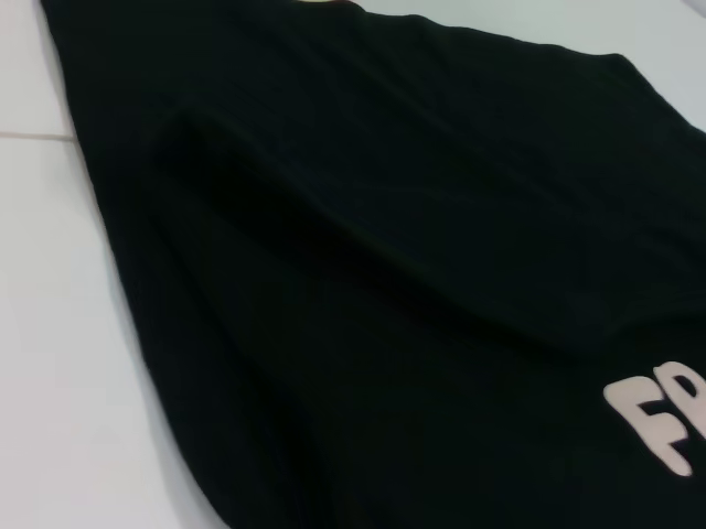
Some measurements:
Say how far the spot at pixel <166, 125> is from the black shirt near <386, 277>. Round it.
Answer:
0.13 m
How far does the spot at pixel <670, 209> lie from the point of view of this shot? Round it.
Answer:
0.45 m
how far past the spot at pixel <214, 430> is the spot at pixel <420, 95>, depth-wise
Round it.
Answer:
0.23 m
